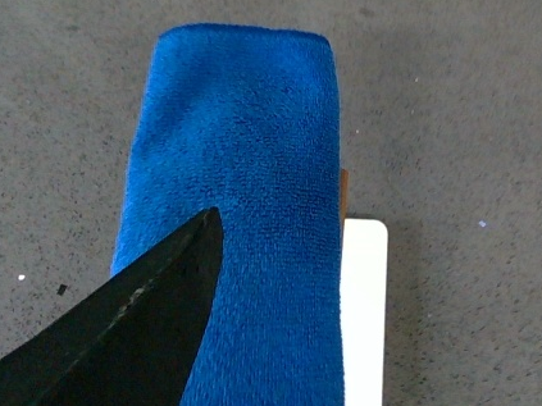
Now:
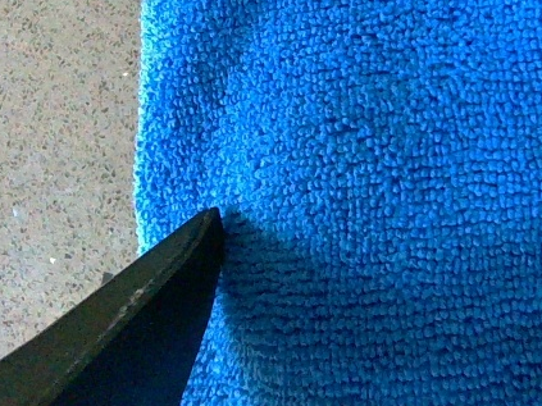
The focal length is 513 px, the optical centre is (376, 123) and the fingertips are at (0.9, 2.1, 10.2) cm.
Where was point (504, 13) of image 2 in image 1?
[306, 91]
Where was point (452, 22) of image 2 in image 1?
[286, 92]
